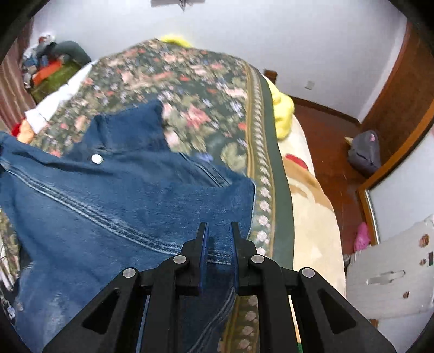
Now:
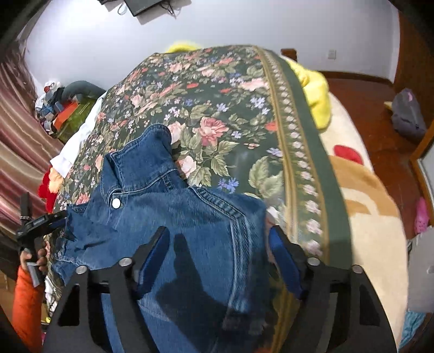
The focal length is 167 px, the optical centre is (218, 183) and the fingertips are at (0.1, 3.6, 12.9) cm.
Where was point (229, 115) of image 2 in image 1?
[211, 110]
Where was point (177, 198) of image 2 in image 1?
[168, 160]
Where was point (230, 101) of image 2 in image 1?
[214, 100]
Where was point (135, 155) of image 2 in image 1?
[128, 120]
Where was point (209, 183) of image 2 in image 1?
[189, 154]
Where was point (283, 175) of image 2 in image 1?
[247, 159]
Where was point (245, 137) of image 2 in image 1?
[222, 129]
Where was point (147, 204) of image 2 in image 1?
[133, 162]
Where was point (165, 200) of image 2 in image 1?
[155, 160]
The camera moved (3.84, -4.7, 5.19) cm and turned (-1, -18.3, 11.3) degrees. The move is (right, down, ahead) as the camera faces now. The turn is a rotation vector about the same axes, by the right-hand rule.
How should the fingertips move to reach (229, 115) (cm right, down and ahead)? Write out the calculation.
Same point in image 1: (211, 110)
Lens distortion: too large to triangulate
Depth by eye ≈ 24.8 cm
Right of the camera ≈ 1.7 cm
Down from the camera ≈ -10.7 cm
From the fingertips = (right, down, depth) - fingertips = (1.7, -10.7, 24.8) - (0.1, 3.6, 12.9) = (1.6, -14.3, 11.9) cm
Between the fingers? no
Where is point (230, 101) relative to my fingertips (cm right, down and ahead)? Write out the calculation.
Same point in image 1: (214, 100)
Lens distortion: too large to triangulate
Depth by eye ≈ 26.7 cm
Right of the camera ≈ 2.0 cm
Down from the camera ≈ -14.3 cm
From the fingertips = (right, down, depth) - fingertips = (2.0, -14.3, 26.7) - (0.1, 3.6, 12.9) = (1.9, -17.9, 13.8) cm
Between the fingers? no
